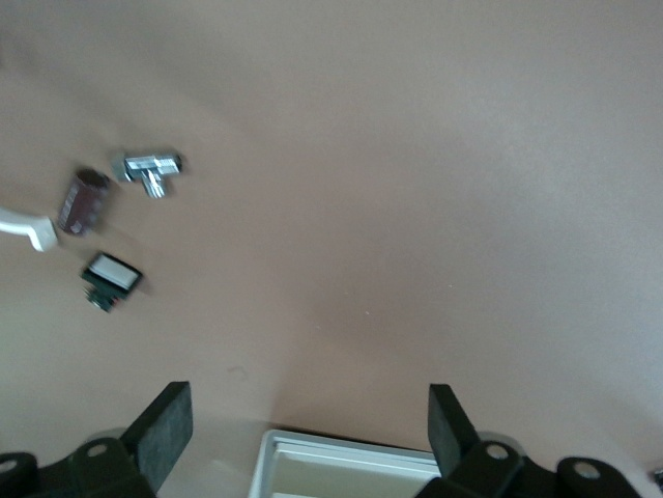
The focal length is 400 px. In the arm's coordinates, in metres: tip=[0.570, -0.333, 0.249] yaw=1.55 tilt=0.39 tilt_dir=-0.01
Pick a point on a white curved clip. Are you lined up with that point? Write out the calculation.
White curved clip: at (37, 227)
Spot straight below the gripper: (321, 198)
Offset right in the picture: about -0.279 m
Offset up in the picture: about -0.020 m
Picture right, in the arm's axes = (cos(yaw), sin(yaw)) = (cos(1.55), sin(1.55)) = (0.021, 1.000)
Picture up, in the arm's axes = (-sin(yaw), cos(yaw)) = (-1.000, 0.021)
Move = offset right * picture right + offset up * picture up = -0.279 * (0.021, 1.000) + (-0.020) * (-1.000, 0.021) = (0.014, -0.279) m
Goal = tip + move = (0.570, -0.333) + (0.014, -0.279) = (0.584, -0.612) m
Length of the move = sqrt(0.014^2 + (-0.279)^2) = 0.279 m
Lined up (within 0.02 m)? 0.279 >= 0.02, so no
